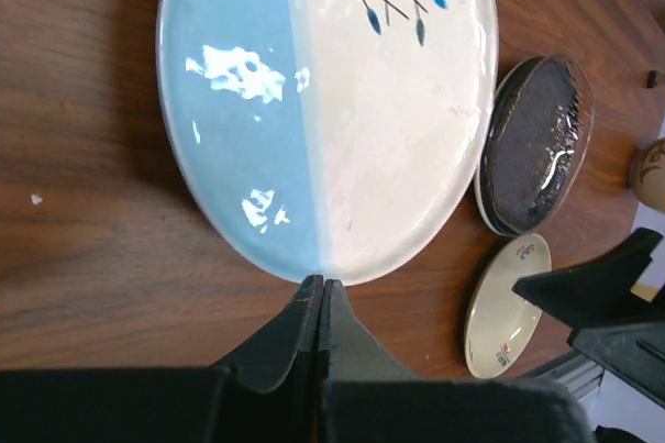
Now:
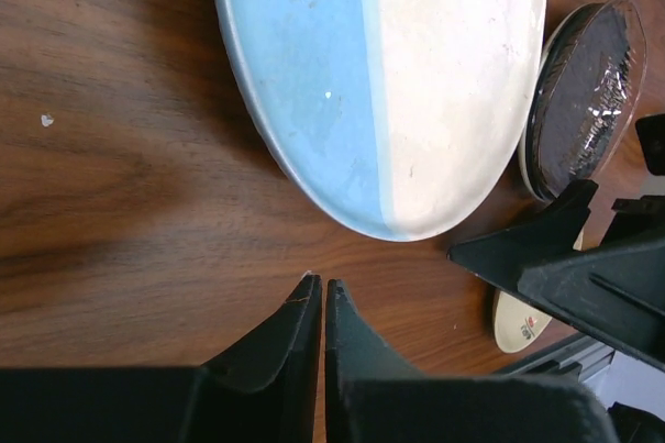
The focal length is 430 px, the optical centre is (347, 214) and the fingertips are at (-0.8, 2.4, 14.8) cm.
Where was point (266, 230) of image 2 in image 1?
[234, 278]
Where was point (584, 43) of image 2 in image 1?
[531, 92]
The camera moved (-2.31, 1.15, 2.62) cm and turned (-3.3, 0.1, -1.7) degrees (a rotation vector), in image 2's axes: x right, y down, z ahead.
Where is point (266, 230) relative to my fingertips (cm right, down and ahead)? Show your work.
Same point in image 1: (234, 278)
Lens distortion: small
Without the rotation = (234, 278) rotated by (3.3, -0.1, 1.7) degrees = (232, 250)
Parallax in x = 232 − 266 = -34 px
Pixels from centre = 232 − 347 = -115 px
Depth = (focal length × move right − pixels from centre × move ahead) ÷ parallax = (430 × (-2.31) − (-115) × 2.62) ÷ (-34) = (-993.3 − (-301.3)) ÷ (-34) = -692 ÷ (-34) = 20.4 cm
Right of the camera = (x − centre x) × depth ÷ focal length = (266 − 347) × 20.4 ÷ 430 = -3.8 cm
Down from the camera = (y − centre y) × depth ÷ focal length = (230 − 214) × 20.4 ÷ 430 = 0.8 cm
Offset = (right, down, depth) − fingertips = (-3.8, 0.8, 20.4) − (-0.8, 2.4, 14.8) = (-3.0, -1.6, 5.6) cm
If I closed now, would that point be between the fingertips? no
